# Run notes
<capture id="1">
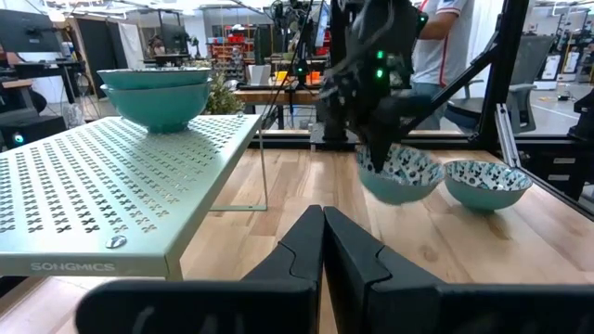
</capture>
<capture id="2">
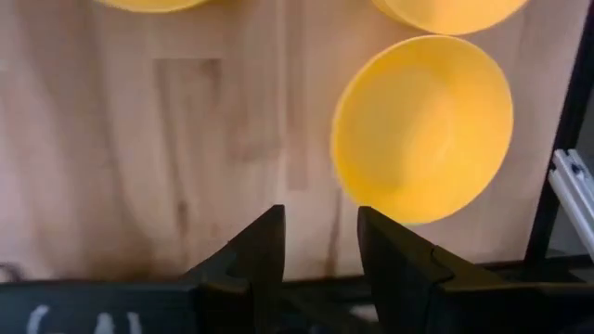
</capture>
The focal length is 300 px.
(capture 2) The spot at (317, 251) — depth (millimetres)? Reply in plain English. The spot at (317, 251) has a depth from the camera of 266 mm.
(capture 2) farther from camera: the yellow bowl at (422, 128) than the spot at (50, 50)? Yes.
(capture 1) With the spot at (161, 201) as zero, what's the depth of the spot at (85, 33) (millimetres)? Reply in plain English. From the viewpoint, the spot at (85, 33) is farther than the spot at (161, 201) by approximately 3138 mm.
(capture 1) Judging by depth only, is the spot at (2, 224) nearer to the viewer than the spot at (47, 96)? Yes.
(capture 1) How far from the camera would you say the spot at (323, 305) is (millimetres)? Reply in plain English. Along the camera's viewing axis, the spot at (323, 305) is 306 mm out.
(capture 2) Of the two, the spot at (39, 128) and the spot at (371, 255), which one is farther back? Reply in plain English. In terms of distance to the camera, between the spot at (39, 128) and the spot at (371, 255) the larger belongs to the spot at (39, 128).
